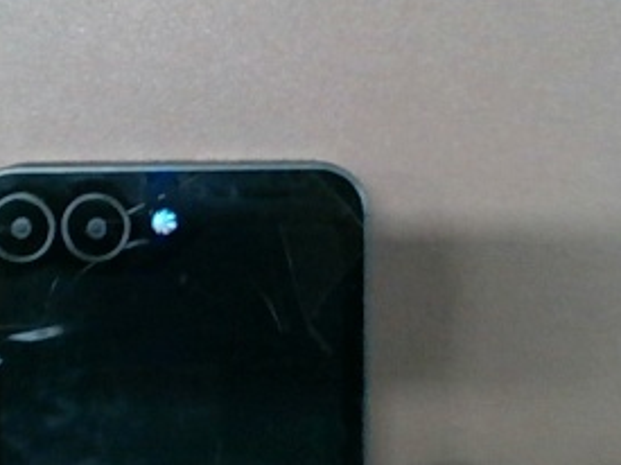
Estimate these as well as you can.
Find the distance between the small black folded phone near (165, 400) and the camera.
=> 159 mm.
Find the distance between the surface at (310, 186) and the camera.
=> 161 mm.
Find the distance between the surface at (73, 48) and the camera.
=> 160 mm.
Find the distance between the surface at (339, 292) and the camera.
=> 163 mm.
